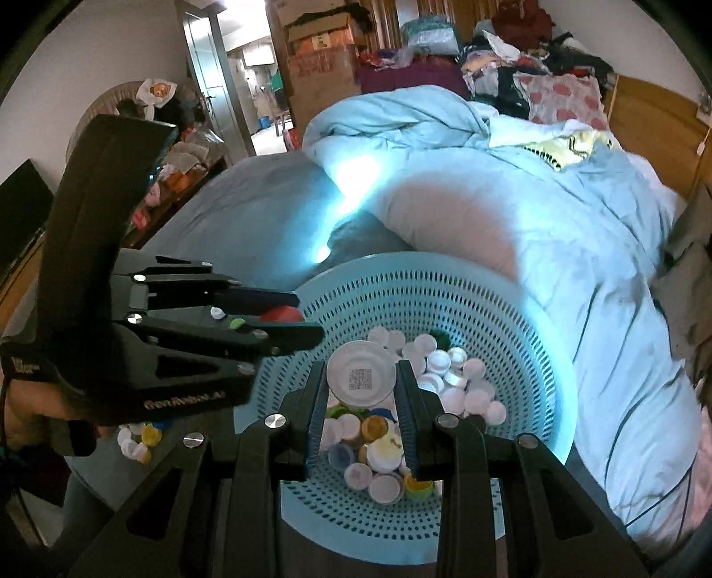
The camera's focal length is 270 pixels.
The estimated depth of the spot at column 468, row 322 from the camera is 357 millimetres.
In this photo, of the white cap at column 362, row 374 and the spot at column 544, row 263, the one closer to the camera is the white cap at column 362, row 374.
In the real scene, the spot at column 266, row 105 and the white cap at column 362, row 374 are separated by 5216 millimetres, point to point.
The camera is separated from the spot at column 327, row 69 by 1161 millimetres.
In this photo, of the spot at column 339, row 149 and the spot at column 554, row 315, the more distant one is the spot at column 339, row 149.
